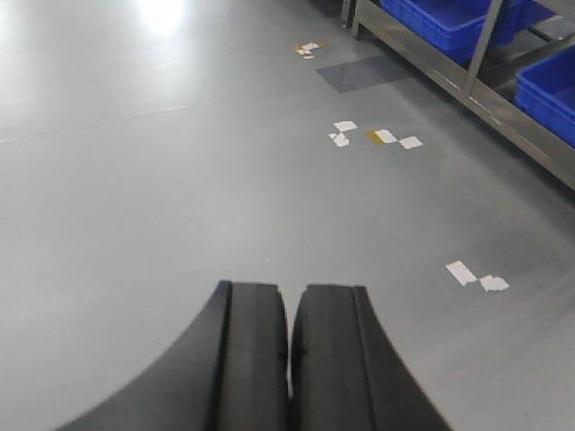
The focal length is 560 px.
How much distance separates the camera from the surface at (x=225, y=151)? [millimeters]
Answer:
It's roughly 1662 mm from the lens.
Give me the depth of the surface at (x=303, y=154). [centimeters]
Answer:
It's 169 cm away.
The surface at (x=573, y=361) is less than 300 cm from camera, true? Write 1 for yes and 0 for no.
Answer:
1
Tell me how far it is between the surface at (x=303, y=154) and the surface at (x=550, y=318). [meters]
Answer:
My estimate is 0.79 m.
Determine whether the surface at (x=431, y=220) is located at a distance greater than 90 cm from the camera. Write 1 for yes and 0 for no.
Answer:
1
